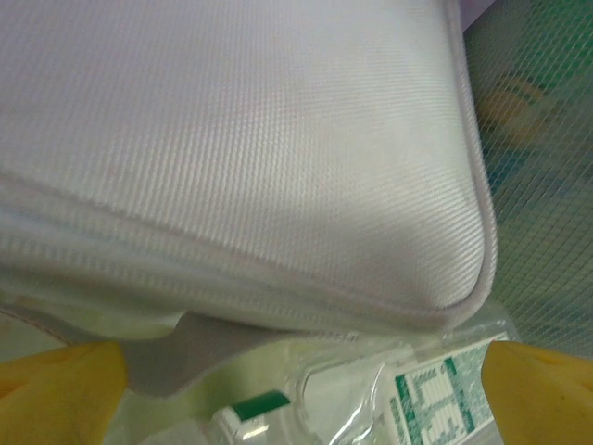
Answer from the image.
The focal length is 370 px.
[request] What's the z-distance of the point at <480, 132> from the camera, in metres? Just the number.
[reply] 0.160
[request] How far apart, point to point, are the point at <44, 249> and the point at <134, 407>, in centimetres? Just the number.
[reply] 9.8
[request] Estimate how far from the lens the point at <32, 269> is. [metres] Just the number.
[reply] 0.065
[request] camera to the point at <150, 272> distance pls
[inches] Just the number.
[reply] 2.7
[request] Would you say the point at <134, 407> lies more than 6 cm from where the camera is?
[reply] Yes
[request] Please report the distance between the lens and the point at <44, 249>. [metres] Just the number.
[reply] 0.062
